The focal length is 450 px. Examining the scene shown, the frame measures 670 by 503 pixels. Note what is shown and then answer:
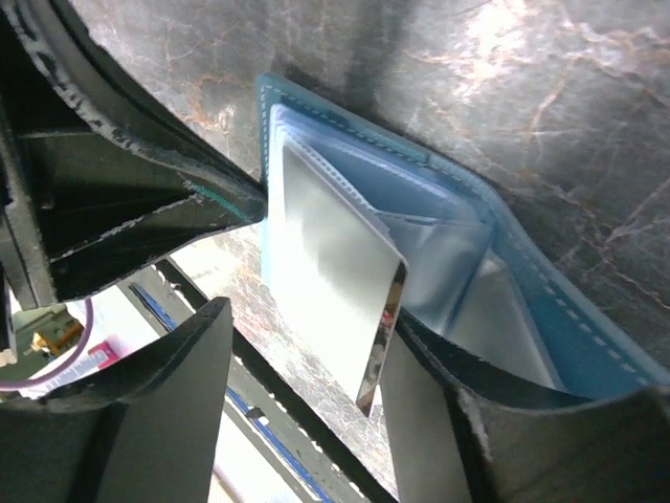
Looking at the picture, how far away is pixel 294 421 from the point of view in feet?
0.943

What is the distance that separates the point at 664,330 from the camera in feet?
0.323

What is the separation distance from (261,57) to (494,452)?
0.407 ft

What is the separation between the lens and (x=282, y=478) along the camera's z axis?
1.210 feet

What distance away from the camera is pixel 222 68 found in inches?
6.03

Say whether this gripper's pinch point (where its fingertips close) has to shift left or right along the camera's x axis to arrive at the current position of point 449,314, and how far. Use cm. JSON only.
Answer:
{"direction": "right", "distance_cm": 4.1}

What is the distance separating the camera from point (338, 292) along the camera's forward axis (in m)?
0.132

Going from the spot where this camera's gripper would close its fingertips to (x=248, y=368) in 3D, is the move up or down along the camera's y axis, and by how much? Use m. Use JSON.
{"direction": "down", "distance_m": 0.060}

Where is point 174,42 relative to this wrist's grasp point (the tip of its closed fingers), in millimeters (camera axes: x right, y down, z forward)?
(-49, -96, 16)

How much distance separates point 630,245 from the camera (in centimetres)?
9.4

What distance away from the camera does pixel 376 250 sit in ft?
0.367

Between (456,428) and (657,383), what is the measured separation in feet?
0.205

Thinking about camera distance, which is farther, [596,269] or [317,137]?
[317,137]

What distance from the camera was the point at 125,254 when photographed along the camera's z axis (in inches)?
5.74

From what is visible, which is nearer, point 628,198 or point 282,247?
point 628,198

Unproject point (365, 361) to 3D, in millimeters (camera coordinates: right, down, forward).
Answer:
(9, 31, 130)

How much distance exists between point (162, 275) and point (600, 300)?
0.936ft

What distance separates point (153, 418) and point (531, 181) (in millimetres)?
89

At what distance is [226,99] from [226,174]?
0.110ft

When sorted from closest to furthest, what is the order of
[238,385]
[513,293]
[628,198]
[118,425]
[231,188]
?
[118,425] < [628,198] < [513,293] < [231,188] < [238,385]

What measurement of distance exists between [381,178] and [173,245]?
0.079 m

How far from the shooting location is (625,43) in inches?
3.07

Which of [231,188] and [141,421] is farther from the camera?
[231,188]

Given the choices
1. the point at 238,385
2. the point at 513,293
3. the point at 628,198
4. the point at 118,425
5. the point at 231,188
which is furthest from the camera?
the point at 238,385

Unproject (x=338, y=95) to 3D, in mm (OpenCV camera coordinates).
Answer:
(1, -43, 125)

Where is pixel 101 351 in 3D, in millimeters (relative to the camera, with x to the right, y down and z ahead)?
(-369, 158, 687)

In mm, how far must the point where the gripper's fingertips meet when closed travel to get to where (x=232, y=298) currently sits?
116
